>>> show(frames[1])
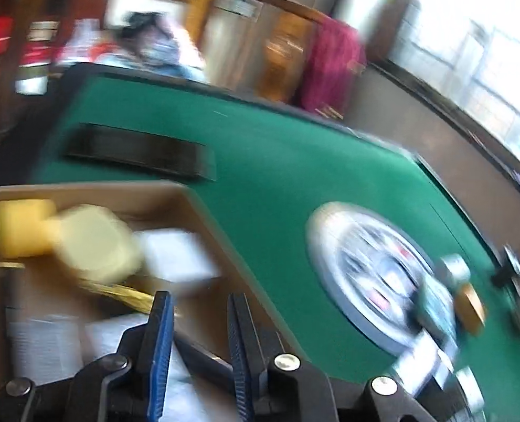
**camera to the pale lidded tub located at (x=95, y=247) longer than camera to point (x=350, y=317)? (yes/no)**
no

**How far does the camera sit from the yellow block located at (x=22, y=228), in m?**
around 0.163 metres

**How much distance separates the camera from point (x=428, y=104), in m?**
around 1.545 metres

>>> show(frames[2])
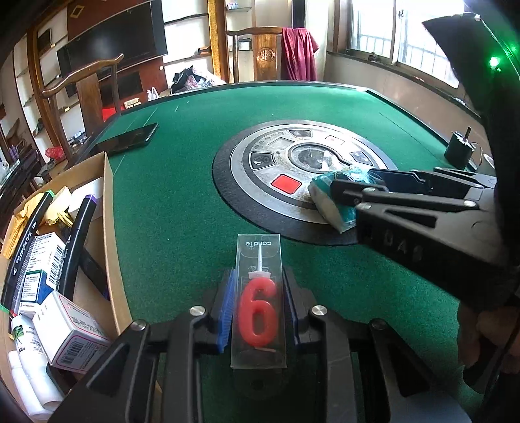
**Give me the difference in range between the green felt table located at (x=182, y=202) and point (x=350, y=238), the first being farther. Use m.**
around 0.032 metres

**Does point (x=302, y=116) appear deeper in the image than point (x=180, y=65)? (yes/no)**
no

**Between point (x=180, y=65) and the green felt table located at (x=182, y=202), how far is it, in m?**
around 2.109 metres

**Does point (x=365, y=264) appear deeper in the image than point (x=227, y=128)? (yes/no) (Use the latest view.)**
no

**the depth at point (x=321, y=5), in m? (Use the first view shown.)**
around 1.697 metres

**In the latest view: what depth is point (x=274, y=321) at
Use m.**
around 0.100 metres

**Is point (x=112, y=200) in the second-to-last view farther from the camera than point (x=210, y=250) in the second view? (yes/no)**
yes

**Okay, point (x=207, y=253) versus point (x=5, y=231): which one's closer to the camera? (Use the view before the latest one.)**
point (x=5, y=231)

